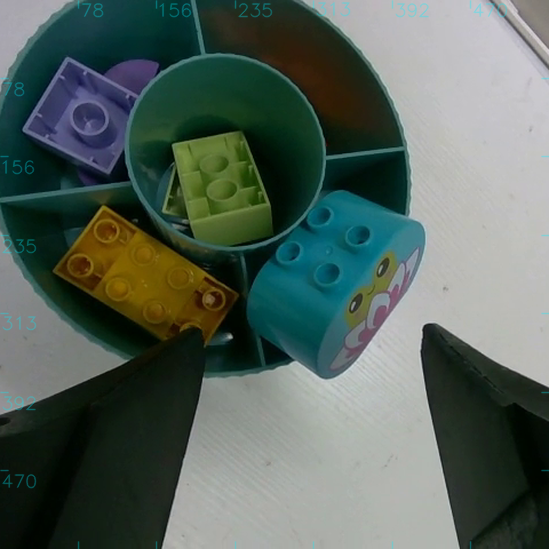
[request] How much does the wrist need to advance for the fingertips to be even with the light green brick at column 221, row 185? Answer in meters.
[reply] 0.061
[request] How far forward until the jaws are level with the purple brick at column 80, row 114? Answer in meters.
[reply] 0.071
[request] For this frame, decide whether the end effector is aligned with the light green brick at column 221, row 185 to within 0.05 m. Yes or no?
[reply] yes
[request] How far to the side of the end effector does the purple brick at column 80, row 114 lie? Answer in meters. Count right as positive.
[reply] -0.085
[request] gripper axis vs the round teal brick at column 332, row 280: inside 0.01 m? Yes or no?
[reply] no
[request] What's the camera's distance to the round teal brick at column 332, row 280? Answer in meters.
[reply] 0.139
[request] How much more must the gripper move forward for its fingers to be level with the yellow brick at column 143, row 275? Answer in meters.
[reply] 0.032
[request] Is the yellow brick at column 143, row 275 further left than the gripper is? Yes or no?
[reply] yes
